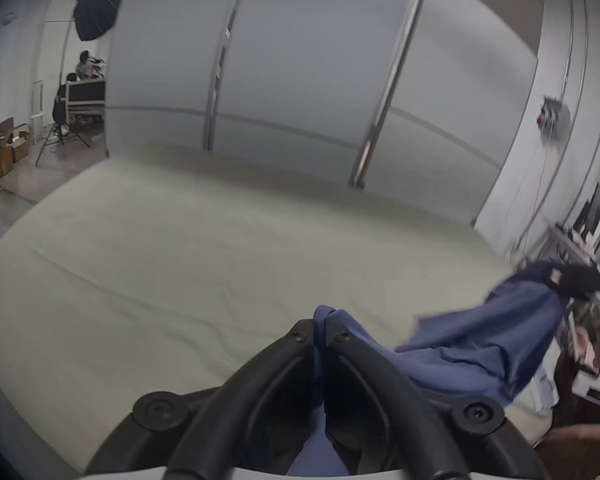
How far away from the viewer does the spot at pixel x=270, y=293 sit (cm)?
45.2 cm
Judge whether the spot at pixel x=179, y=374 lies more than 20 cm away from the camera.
Yes
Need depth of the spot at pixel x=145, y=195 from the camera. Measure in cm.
57.7 cm
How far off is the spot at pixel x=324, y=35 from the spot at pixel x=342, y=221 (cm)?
108.6 cm
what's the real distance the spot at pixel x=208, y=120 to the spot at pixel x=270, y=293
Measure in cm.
124.2 cm
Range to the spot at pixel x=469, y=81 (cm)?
92.7 cm
